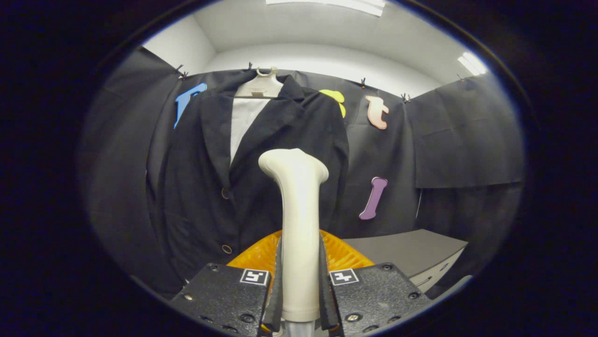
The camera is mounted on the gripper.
Question: What distance separates the surface at (188, 237) from the surface at (187, 240)?
Answer: About 0.4 inches

Question: Check whether the surface at (187, 240) lies at a greater depth than the surface at (188, 127). True or false?
Answer: False

Question: What's the distance to the surface at (274, 116) from the camera position?
Answer: About 10.7 inches

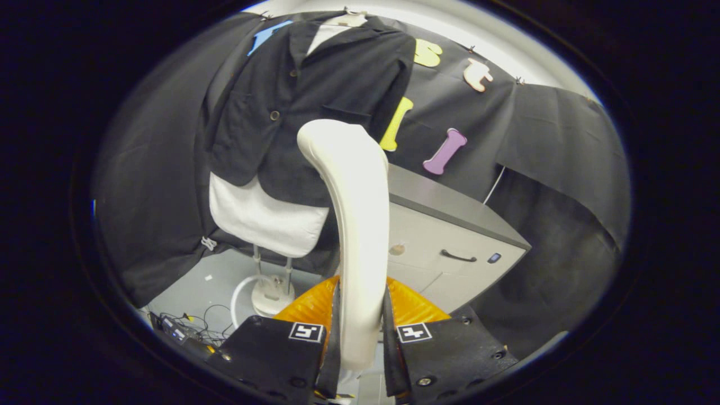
Question: What distance separates the surface at (485, 274) from the surface at (237, 180)?
Answer: About 30.0 inches

Question: Check whether the surface at (474, 107) lies at a greater depth than the surface at (268, 146). True or false?
Answer: True

Question: What's the distance to the surface at (237, 180) from the camera position?
Answer: About 13.8 inches

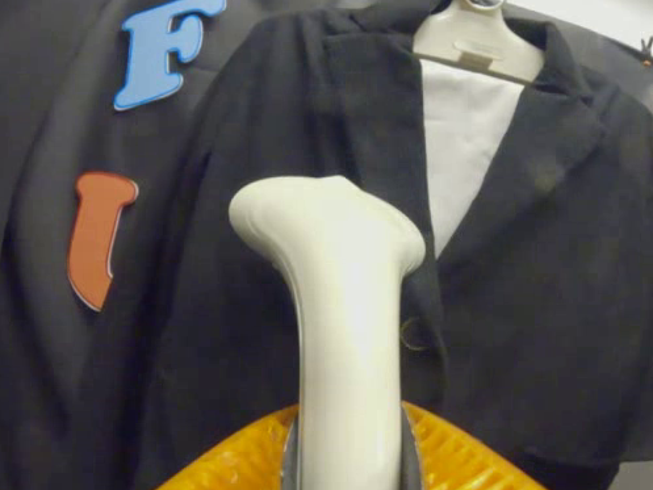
Question: What distance separates the surface at (414, 44) from the surface at (513, 184)?
Answer: About 6.9 inches

Question: Check whether the surface at (414, 44) lies at a greater depth than the surface at (411, 280). True or false?
Answer: True

Question: What's the distance to the surface at (415, 343) from the camera position?
Answer: About 10.0 inches

